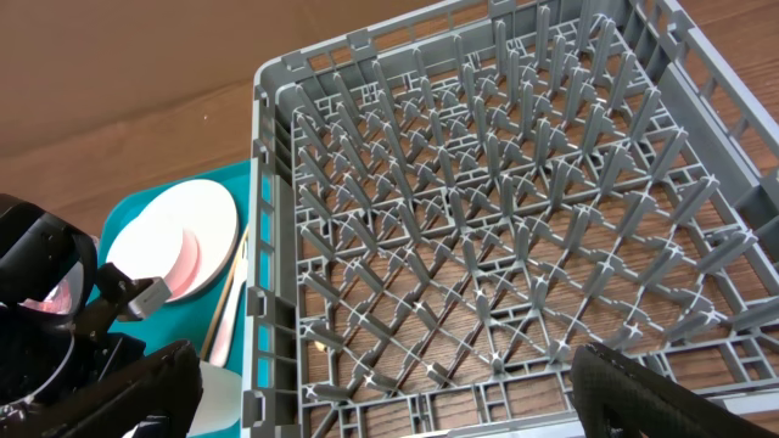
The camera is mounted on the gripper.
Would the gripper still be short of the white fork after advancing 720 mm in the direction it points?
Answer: no
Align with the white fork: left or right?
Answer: left
